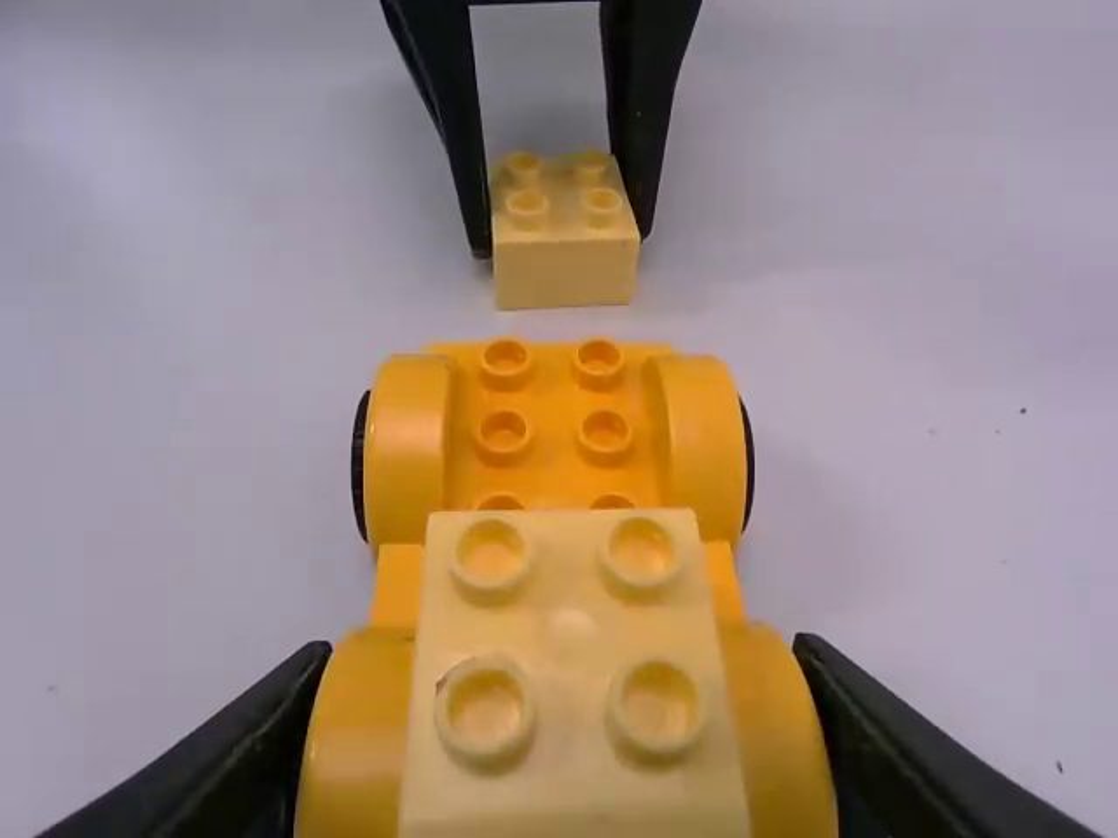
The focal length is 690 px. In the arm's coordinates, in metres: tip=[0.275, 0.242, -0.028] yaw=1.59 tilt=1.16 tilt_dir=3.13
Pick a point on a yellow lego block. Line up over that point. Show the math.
Yellow lego block: pixel (565, 226)
Spot straight below the gripper: (566, 678)
Gap right in the picture ≈ 0.000 m
Gap up in the picture ≈ 0.096 m
Picture right, in the arm's axes = (cos(yaw), sin(yaw)) = (cos(1.59), sin(1.59)) = (-0.019, 1.000)
Picture up, in the arm's axes = (-sin(yaw), cos(yaw)) = (-1.000, -0.019)
Move = gap right * picture right + gap up * picture up = 0.000 * (-0.019, 1.000) + 0.096 * (-1.000, -0.019) = (-0.096, -0.002) m
Target = tip + move = (0.275, 0.242) + (-0.096, -0.002) = (0.179, 0.240) m
Distance to move = sqrt((-0.096)^2 + (-0.002)^2) = 0.096 m
Lined up to begin with (within 0.02 m)? 0.096 >= 0.02, so no
